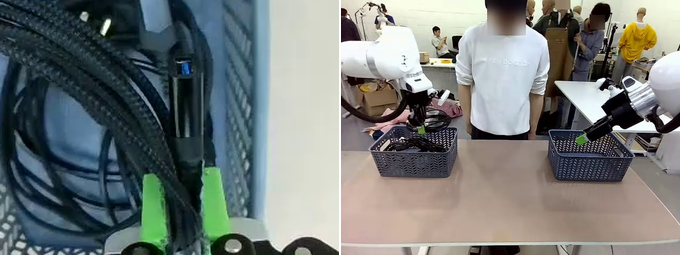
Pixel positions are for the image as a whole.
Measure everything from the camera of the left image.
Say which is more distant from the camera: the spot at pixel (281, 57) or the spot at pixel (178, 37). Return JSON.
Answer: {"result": "spot at pixel (281, 57)"}
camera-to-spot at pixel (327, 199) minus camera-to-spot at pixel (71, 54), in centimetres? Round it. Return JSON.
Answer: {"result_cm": 26}
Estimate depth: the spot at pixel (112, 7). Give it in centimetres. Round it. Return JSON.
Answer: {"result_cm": 28}
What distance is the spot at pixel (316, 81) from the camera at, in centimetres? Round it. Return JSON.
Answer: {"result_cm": 34}
